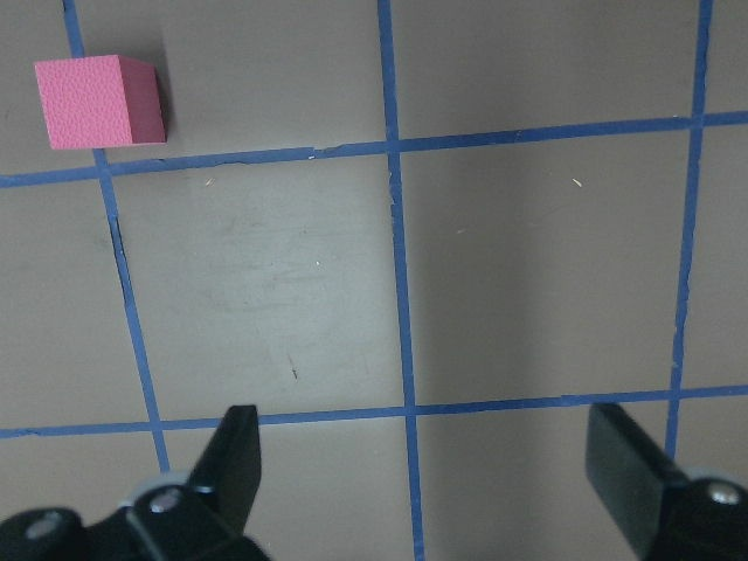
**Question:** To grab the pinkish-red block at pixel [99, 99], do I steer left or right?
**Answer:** left

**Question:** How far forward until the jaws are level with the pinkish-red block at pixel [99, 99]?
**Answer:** ~23.4 centimeters

